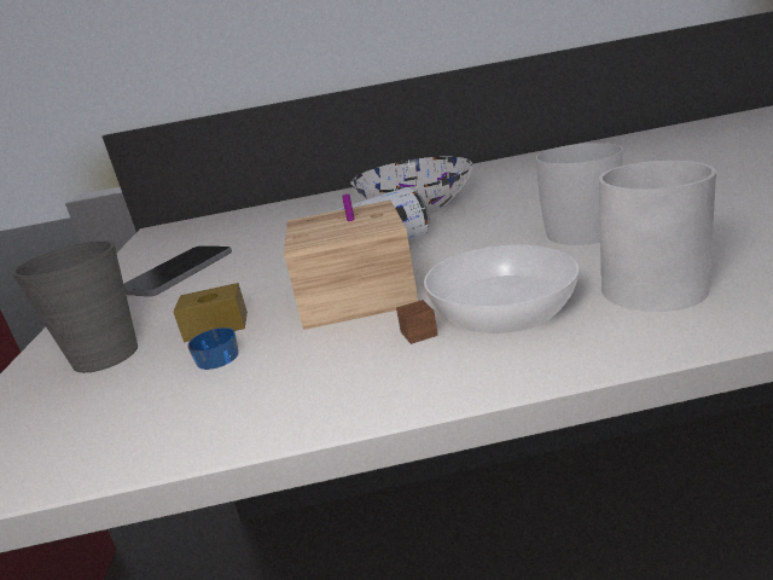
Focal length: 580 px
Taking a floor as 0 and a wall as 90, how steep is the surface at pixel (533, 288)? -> 0 degrees.
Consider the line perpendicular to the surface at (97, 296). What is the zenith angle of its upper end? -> 83 degrees.
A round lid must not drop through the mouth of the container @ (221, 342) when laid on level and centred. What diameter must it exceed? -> 0.040 meters.
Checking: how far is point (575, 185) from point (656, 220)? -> 0.166 meters.
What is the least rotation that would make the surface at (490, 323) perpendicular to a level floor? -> 29 degrees.
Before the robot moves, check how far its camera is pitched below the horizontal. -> 23 degrees.
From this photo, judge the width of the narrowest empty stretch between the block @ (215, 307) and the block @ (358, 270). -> 0.059 meters.
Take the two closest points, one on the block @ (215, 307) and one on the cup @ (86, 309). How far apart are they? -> 0.043 meters.
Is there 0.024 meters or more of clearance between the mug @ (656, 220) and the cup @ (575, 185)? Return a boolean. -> True
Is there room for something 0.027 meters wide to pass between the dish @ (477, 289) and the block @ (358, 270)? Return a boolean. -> False
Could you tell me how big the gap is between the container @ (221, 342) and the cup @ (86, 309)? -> 0.076 meters.
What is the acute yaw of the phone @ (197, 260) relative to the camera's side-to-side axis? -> 63 degrees.
